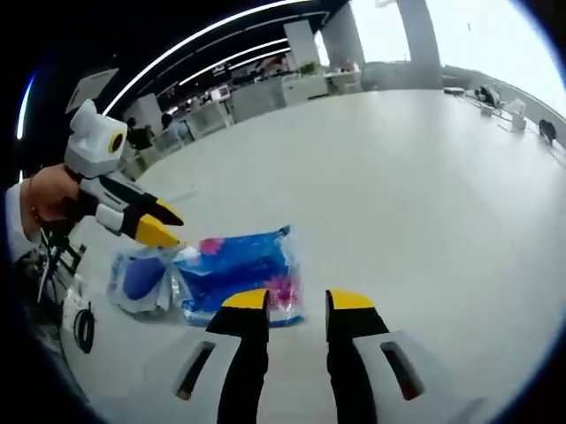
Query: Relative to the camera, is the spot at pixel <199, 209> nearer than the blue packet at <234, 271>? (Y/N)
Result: N
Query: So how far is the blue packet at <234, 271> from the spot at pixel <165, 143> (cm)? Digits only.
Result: 312.2
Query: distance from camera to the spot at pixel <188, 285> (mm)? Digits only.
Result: 164
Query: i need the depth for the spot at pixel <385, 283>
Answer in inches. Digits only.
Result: 5.4
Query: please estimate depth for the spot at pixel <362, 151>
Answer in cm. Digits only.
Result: 30.5
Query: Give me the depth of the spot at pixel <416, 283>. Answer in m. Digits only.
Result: 0.125
